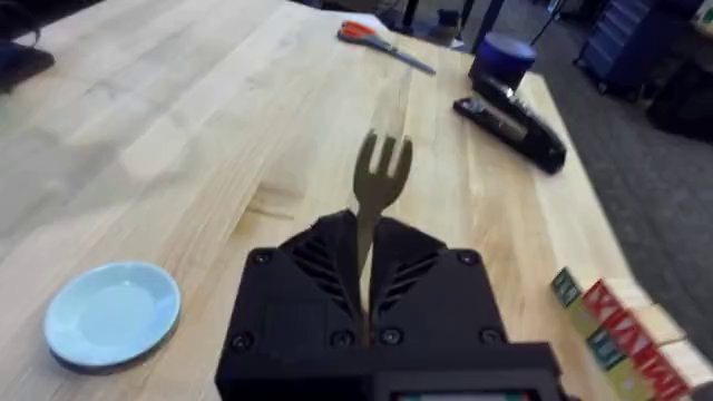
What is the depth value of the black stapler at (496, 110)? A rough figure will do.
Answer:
Maybe 60 centimeters.
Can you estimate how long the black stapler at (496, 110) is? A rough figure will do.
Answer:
Best guess, 16 centimeters.
